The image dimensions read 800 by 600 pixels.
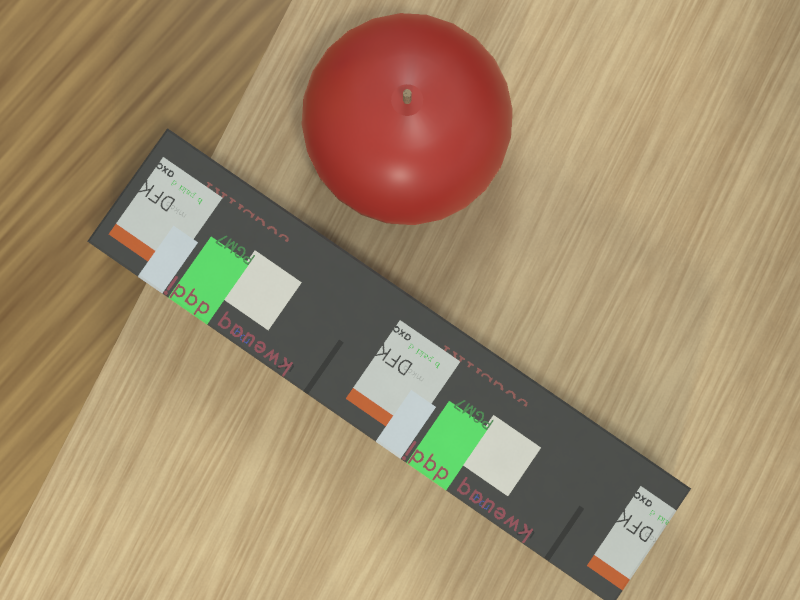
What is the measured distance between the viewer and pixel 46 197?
0.546 meters

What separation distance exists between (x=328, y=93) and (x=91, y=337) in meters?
0.124

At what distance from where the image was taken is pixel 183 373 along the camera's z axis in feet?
1.776

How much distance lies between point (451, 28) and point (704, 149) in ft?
0.347

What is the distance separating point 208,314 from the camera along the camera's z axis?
504 mm

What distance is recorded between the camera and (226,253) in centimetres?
50.5

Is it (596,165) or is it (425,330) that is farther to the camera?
(596,165)

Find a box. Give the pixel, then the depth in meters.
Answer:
(390, 366), 0.503 meters

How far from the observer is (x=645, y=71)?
0.549 metres

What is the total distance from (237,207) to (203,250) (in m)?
0.018

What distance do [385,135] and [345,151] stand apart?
1.5cm

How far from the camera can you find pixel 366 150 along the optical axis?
1.600ft

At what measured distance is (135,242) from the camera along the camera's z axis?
506mm

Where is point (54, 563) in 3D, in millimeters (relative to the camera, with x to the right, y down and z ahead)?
(-117, 89, 537)

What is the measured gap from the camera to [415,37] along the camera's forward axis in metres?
0.491

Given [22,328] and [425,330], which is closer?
[425,330]

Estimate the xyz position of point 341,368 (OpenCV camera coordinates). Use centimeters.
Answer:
(-1.9, 2.2, 50.3)
